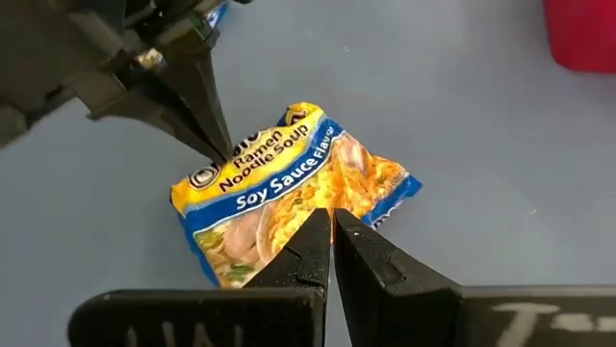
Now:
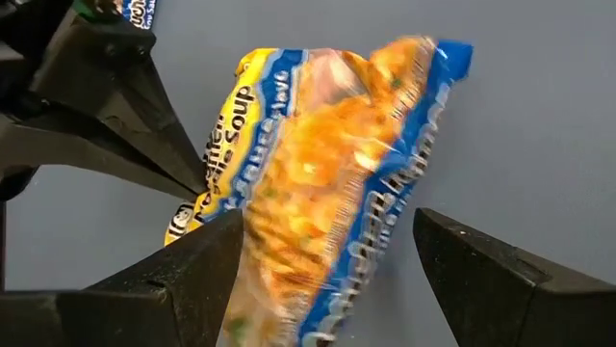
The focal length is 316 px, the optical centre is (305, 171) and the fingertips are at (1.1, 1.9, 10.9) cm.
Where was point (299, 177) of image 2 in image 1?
[320, 202]
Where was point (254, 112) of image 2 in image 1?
[301, 143]
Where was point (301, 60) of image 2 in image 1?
[340, 134]
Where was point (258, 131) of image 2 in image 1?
[301, 160]
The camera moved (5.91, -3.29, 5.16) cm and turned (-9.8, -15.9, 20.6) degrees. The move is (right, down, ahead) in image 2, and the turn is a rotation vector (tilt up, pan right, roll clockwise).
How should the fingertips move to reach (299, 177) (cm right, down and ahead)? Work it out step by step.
In image 1: (320, 202)
Lens distortion: small
Corrected for the turn = (320, 202) rotated by (9.8, 15.9, -20.6) degrees = (410, 125)
Disparity in x = 410 - 299 = 111 px
Pixels from centre = 410 - 305 = 105 px
Depth = (focal length * move right - pixels from centre * move ahead) / disparity = (316 * 5.91 - 105 * 5.16) / 111 = (1867.56 - 541.8) / 111 = 1325.76 / 111 = 11.9 cm
Right of the camera = (x - centre x) * depth / focal length = (299 - 305) * 11.9 / 316 = -0.2 cm
Down from the camera = (y - centre y) * depth / focal length = (177 - 171) * 11.9 / 316 = 0.2 cm
Offset = (right, down, depth) - fingertips = (-0.2, 0.2, 11.9) - (1.1, 1.9, 10.9) = (-1.3, -1.7, 1.0) cm
If I closed now, would that point be between the fingertips? no
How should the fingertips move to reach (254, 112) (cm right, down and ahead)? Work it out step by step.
In image 1: (301, 143)
Lens distortion: small
Corrected for the turn = (301, 143) rotated by (9.8, 15.9, -20.6) degrees = (370, 73)
Disparity in x = 370 - 254 = 116 px
Pixels from centre = 370 - 305 = 65 px
Depth = (focal length * move right - pixels from centre * move ahead) / disparity = (316 * 5.91 - 65 * 5.16) / 116 = (1867.56 - 335.4) / 116 = 1532.16 / 116 = 13.2 cm
Right of the camera = (x - centre x) * depth / focal length = (254 - 305) * 13.2 / 316 = -2.1 cm
Down from the camera = (y - centre y) * depth / focal length = (112 - 171) * 13.2 / 316 = -2.5 cm
Offset = (right, down, depth) - fingertips = (-2.1, -2.5, 13.2) - (1.1, 1.9, 10.9) = (-3.2, -4.4, 2.3) cm
If I closed now, would that point be between the fingertips? no
